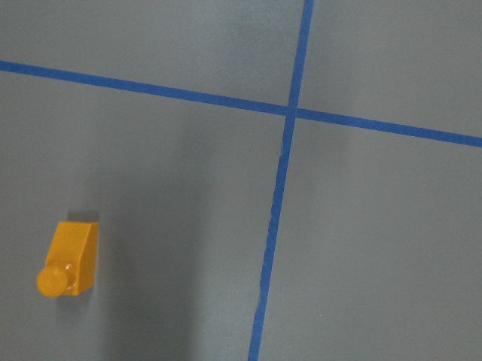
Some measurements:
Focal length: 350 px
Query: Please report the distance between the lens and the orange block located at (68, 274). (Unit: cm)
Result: 29.9 cm.
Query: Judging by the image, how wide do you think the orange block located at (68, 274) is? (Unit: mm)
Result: 43 mm.
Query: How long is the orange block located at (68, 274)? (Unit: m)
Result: 0.066 m.
